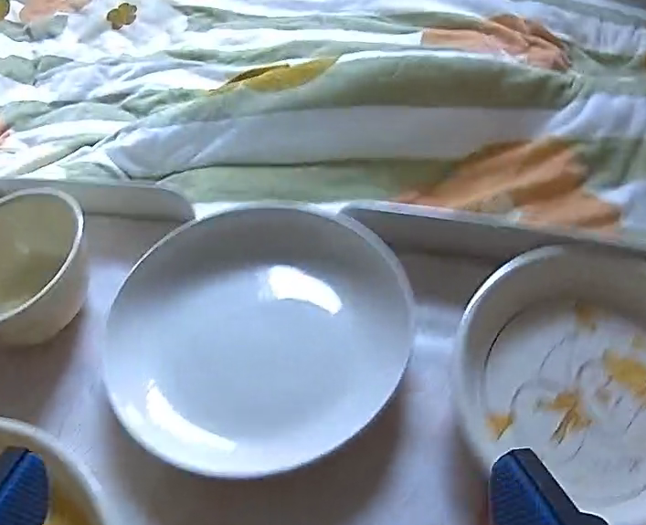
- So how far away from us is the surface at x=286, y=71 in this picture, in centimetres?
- Maybe 68.1 cm.
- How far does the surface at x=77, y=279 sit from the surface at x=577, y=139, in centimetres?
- Around 58.4 cm, point to point.
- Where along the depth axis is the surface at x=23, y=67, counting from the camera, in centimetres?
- Estimated at 92.1 cm.
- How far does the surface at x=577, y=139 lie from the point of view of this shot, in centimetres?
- The depth is 63.3 cm.
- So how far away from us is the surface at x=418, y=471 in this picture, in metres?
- It's about 0.272 m away.
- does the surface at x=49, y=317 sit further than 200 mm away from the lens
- yes
